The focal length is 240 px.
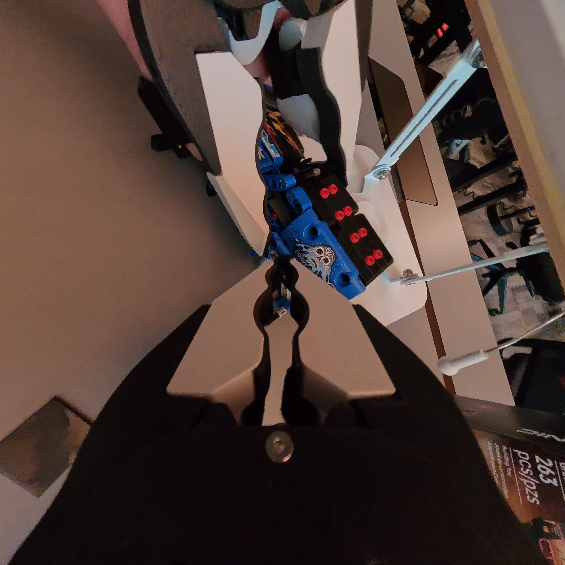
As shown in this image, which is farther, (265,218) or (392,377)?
(265,218)

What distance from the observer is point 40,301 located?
132 mm

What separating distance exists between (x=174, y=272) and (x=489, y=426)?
0.810 ft

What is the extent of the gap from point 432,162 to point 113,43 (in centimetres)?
46.4

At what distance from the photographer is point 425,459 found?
48 millimetres

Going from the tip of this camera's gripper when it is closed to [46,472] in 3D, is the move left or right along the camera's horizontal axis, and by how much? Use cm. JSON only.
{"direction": "left", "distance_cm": 11.8}

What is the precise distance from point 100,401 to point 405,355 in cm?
16.1

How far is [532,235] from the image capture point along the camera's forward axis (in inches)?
61.70

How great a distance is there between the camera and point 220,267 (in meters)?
0.19

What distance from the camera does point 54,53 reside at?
16.2 centimetres

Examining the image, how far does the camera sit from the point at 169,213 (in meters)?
0.18

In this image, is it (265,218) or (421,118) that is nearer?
(265,218)

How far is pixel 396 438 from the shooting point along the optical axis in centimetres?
5.4

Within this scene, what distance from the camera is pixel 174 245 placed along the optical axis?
0.571 feet

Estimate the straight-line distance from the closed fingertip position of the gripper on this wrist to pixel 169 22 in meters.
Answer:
0.11

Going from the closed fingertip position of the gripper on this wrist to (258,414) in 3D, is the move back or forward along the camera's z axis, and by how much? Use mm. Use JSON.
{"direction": "forward", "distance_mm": 24}

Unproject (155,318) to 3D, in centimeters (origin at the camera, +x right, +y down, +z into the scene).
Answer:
(-8.5, 2.4, 15.8)

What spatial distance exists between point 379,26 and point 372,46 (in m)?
0.08

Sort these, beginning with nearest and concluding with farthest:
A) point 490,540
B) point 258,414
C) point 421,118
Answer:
point 490,540 → point 258,414 → point 421,118

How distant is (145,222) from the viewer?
0.17 m

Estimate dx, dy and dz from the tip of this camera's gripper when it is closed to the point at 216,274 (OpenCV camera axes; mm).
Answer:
(-52, 9, 32)

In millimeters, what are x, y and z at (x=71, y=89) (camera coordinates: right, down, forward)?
(-145, -132, 162)

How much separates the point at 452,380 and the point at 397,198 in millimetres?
254

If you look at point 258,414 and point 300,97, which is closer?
point 300,97

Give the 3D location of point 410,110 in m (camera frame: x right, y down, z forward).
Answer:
(0.230, -0.309, 0.426)

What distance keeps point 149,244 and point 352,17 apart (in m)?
0.17

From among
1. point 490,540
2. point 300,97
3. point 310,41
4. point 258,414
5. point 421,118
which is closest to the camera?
point 490,540
